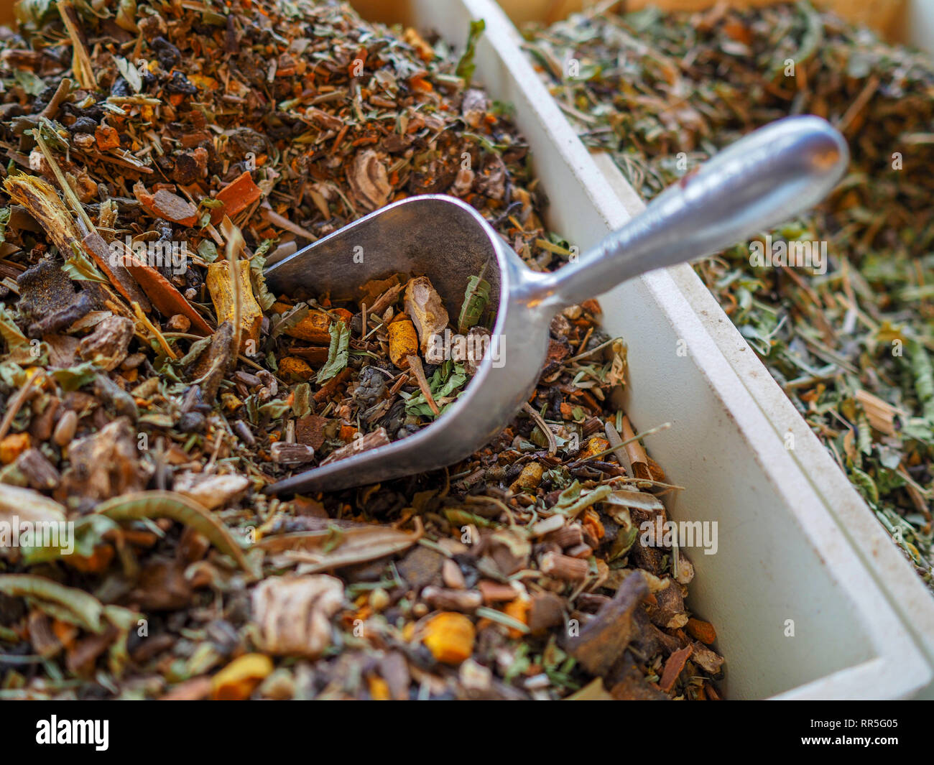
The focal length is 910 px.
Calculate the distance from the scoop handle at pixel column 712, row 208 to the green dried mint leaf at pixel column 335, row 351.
12.9 centimetres.
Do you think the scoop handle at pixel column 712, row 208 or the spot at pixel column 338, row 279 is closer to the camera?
The scoop handle at pixel column 712, row 208.
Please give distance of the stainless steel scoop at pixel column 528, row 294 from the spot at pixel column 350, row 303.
7.7 centimetres.
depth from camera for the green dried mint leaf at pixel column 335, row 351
29.5 centimetres.
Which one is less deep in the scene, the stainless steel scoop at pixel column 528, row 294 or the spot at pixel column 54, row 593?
The spot at pixel column 54, row 593.
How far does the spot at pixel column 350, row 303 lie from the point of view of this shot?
31.3 centimetres.
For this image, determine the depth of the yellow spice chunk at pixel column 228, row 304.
28.8 centimetres.
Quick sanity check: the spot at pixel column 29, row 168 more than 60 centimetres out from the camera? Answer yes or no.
No.
